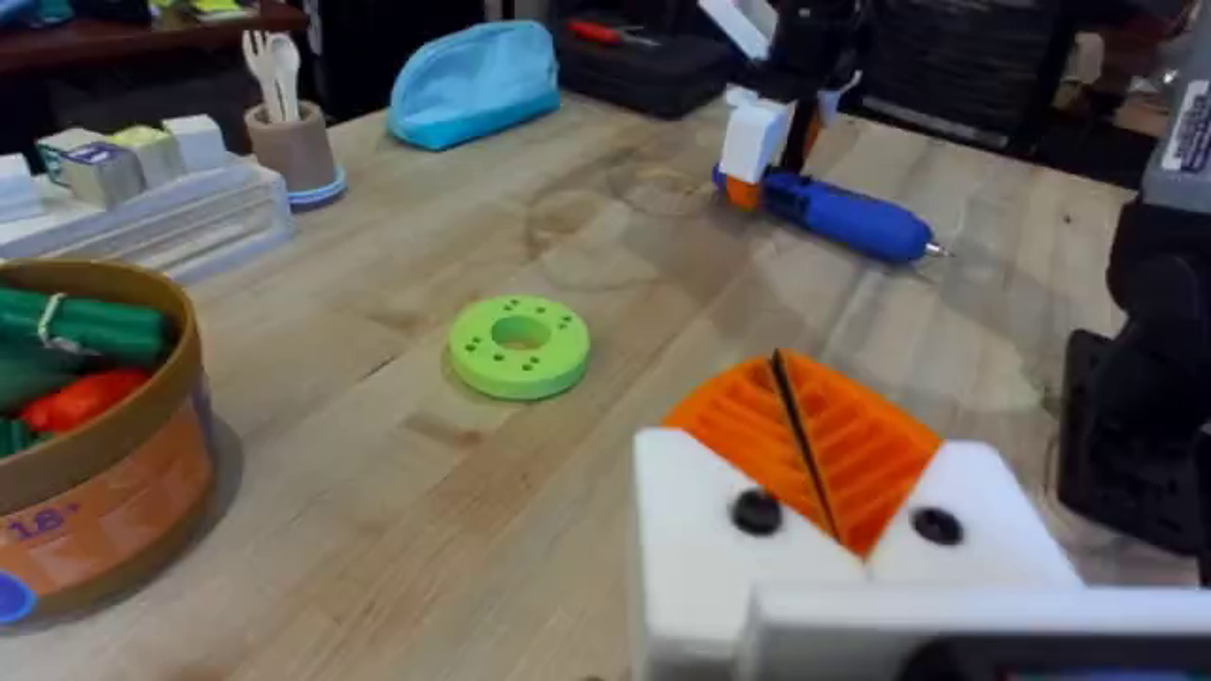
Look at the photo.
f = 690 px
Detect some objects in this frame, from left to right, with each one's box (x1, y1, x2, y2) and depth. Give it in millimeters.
green rolled bag: [0, 288, 170, 369]; 302 mm
small box: [36, 127, 104, 187]; 440 mm
small box: [62, 142, 146, 208]; 434 mm
small box: [108, 125, 184, 189]; 467 mm
small box: [163, 115, 229, 172]; 490 mm
white plastic fork: [242, 30, 286, 123]; 551 mm
brown cup: [244, 100, 337, 193]; 548 mm
light blue pouch: [388, 21, 560, 151]; 710 mm
green ring: [447, 295, 590, 401]; 451 mm
black case: [553, 19, 734, 119]; 790 mm
red screwdriver: [568, 19, 660, 47]; 834 mm

